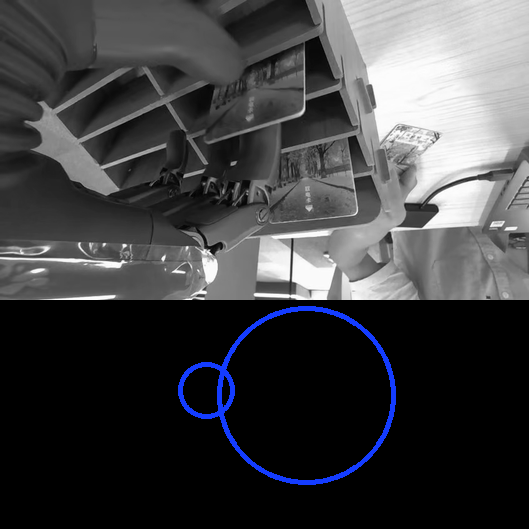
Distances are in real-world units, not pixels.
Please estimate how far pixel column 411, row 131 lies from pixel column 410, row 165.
57 mm.
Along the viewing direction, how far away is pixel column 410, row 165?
309 mm.
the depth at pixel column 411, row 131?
270 mm.
